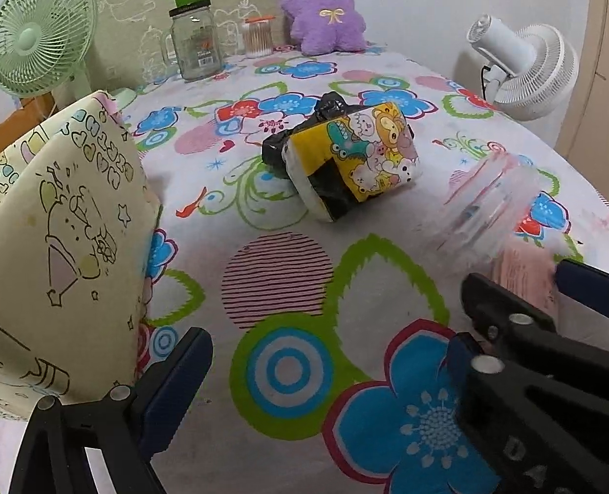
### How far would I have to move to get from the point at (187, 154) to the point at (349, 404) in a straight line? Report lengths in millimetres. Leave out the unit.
237

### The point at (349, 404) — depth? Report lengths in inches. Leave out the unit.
4.1

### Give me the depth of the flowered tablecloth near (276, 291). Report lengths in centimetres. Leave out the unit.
14.4

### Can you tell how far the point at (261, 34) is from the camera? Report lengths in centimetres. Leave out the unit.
44.3

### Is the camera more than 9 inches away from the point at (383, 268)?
no

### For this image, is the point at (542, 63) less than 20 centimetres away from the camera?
no

